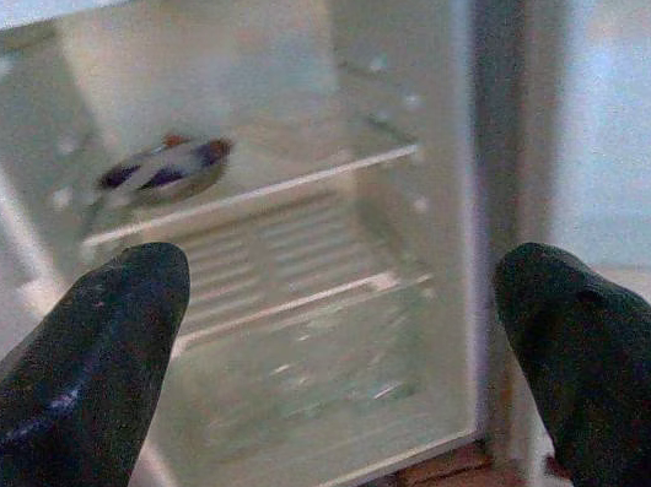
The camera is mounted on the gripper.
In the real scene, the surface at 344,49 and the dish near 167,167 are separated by 11.9 inches, point to point.
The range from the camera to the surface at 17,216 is 15.2 inches.
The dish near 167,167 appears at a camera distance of 21.4 inches.
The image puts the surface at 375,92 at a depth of 24.9 inches.
